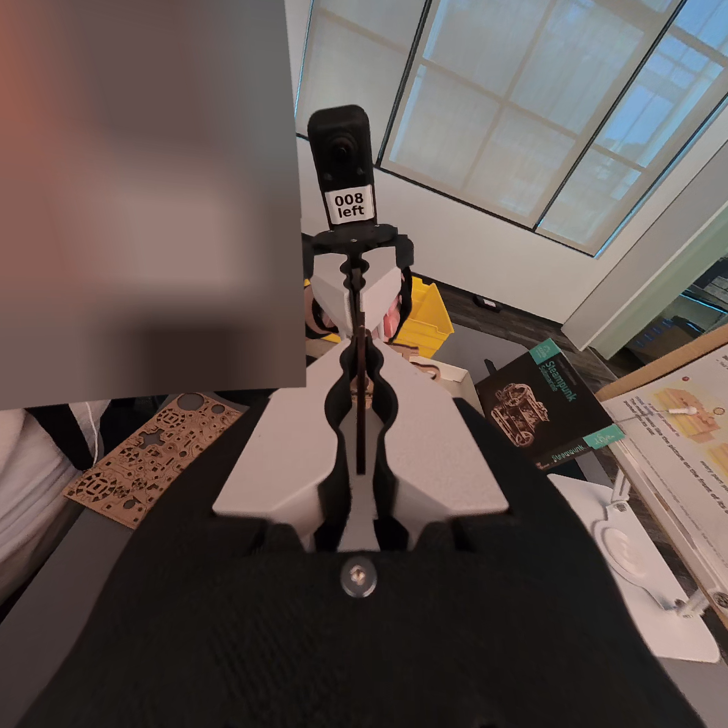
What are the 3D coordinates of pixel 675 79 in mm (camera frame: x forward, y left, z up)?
(2221, -2265, 2069)

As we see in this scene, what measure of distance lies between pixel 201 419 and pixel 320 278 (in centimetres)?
29.4

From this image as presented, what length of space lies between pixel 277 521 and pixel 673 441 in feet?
1.647

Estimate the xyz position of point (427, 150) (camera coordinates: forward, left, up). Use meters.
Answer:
(2.501, -0.523, 1.750)

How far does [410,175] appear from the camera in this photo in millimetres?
2607

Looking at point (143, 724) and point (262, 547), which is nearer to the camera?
point (143, 724)

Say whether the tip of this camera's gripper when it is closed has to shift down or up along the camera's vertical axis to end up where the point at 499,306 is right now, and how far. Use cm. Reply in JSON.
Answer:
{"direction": "up", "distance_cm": 56.6}

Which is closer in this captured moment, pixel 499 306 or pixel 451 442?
pixel 451 442

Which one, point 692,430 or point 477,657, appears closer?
point 477,657

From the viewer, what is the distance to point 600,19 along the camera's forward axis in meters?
2.050

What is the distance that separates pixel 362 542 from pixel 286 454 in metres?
0.325

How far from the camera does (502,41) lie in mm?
2117

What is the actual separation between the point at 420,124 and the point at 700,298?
2.878 meters

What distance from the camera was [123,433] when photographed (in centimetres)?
46.4

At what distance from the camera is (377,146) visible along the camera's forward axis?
2.480 metres

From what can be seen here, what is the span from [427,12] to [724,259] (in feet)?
10.116

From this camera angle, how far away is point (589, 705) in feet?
0.125

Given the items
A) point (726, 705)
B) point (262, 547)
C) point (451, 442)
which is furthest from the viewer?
point (726, 705)

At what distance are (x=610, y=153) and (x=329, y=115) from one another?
343.0 centimetres

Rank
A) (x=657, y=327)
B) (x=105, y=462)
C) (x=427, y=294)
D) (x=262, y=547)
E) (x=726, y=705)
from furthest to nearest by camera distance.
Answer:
(x=657, y=327) > (x=427, y=294) > (x=726, y=705) > (x=105, y=462) > (x=262, y=547)

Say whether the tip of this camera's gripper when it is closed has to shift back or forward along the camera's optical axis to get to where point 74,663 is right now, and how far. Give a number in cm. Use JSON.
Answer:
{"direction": "back", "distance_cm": 10.9}

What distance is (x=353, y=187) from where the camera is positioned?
248 mm

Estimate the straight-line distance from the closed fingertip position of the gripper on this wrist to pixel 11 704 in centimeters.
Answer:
33.4

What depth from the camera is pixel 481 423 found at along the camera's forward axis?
0.281 ft

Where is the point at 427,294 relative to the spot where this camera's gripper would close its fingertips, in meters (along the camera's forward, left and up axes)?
(0.589, -0.155, 0.157)

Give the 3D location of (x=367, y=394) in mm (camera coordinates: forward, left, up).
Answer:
(492, -6, -49)

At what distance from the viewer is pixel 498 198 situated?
271.0cm
